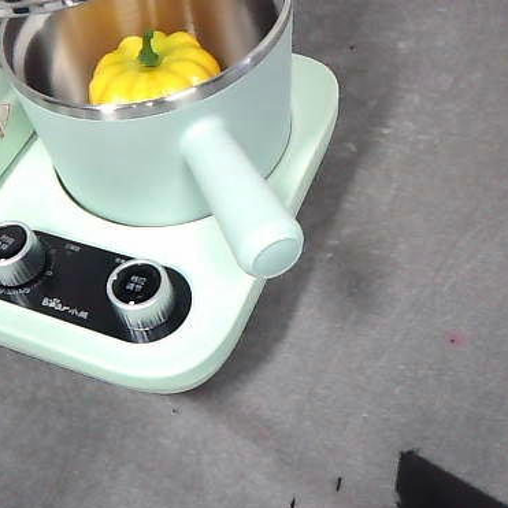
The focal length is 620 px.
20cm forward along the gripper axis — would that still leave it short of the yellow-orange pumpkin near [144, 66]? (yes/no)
yes
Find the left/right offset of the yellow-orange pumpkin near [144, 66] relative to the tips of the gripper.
Approximately 2.2cm to the left.
